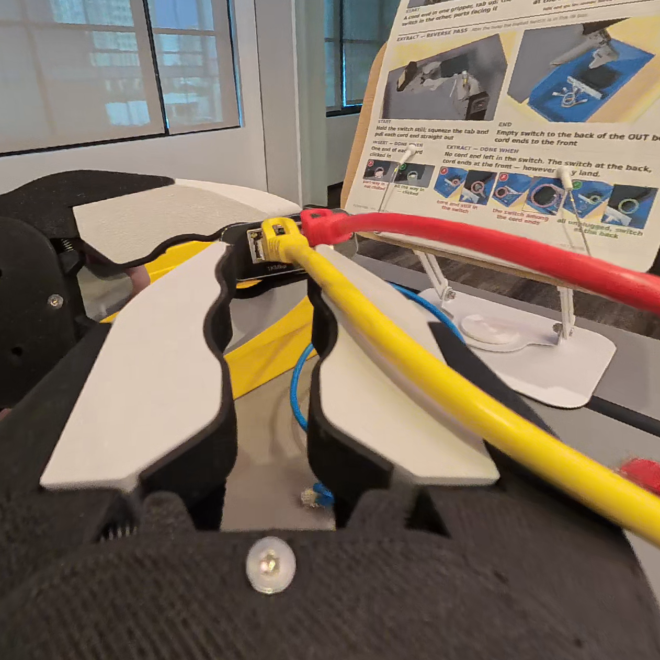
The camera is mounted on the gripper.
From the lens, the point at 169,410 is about 7.4 cm away.
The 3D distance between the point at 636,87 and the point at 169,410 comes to 41.8 cm.
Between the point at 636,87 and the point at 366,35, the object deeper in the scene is the point at 366,35.
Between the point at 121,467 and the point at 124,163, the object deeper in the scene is the point at 124,163.
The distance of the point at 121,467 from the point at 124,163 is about 318.4 cm.
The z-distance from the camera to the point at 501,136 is 39.0 cm.
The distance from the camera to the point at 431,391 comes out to 8.0 cm.
